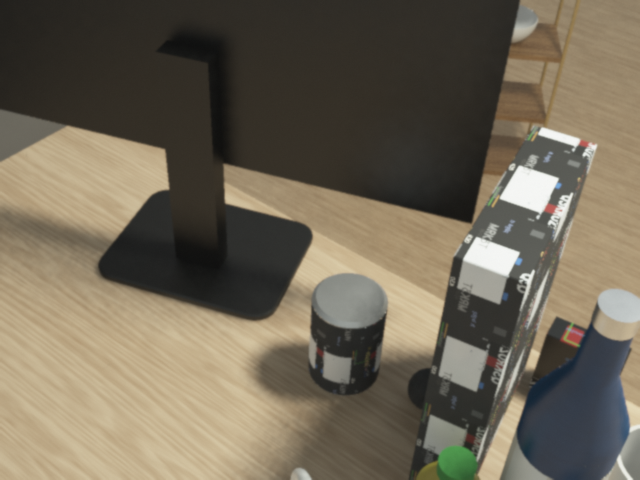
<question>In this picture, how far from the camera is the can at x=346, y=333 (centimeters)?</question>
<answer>roughly 78.5 cm</answer>
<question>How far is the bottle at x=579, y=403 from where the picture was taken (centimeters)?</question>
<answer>roughly 58.1 cm</answer>
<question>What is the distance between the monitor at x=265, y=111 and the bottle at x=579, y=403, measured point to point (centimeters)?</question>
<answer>roughly 42.2 cm</answer>
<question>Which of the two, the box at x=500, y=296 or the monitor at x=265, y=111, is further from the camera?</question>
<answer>the monitor</answer>
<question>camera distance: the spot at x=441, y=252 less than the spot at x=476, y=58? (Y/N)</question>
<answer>N</answer>
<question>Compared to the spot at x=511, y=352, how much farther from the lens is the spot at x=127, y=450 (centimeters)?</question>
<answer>roughly 15.2 cm</answer>
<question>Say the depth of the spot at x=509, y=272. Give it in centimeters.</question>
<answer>roughly 57.3 cm</answer>
